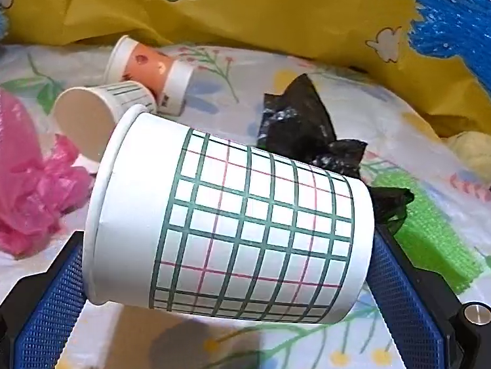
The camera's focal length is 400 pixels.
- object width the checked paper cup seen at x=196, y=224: 5cm
